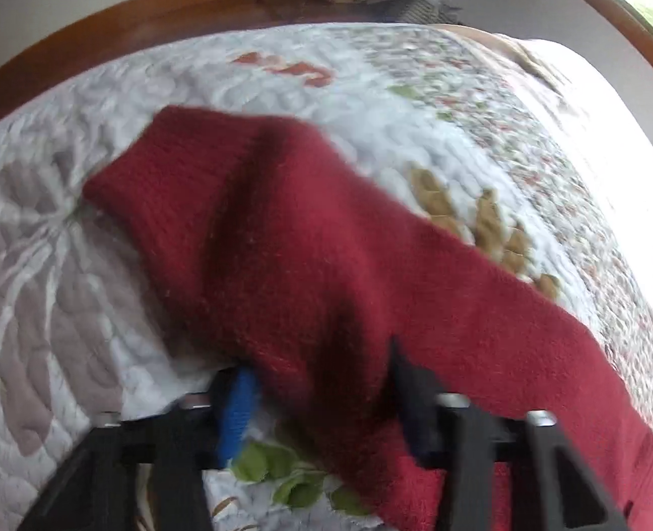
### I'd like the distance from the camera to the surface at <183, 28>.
0.956 metres.

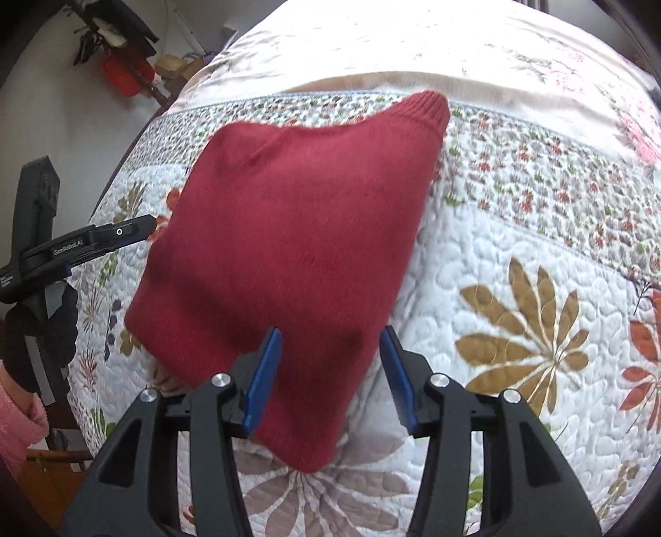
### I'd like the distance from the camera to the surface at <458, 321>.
0.172 metres.

